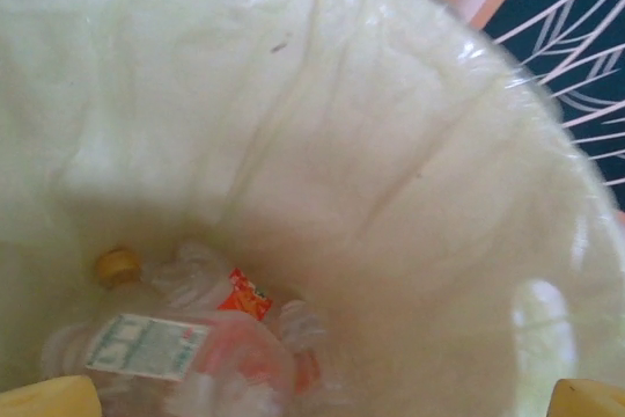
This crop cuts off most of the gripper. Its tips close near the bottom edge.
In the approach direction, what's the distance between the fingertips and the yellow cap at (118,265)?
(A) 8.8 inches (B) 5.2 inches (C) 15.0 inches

A

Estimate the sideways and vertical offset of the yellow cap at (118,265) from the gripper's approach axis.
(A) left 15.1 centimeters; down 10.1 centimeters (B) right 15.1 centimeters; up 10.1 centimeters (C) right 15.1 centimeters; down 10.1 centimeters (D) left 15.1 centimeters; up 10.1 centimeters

A

